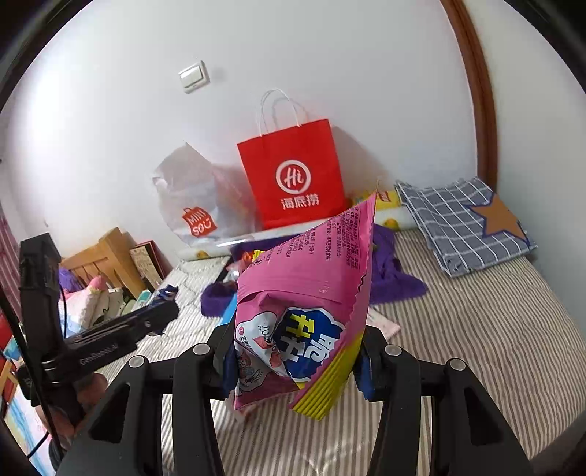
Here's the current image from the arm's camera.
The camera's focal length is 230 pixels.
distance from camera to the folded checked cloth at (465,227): 37.7 centimetres
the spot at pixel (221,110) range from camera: 52.9 centimetres
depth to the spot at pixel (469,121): 43.4 centimetres
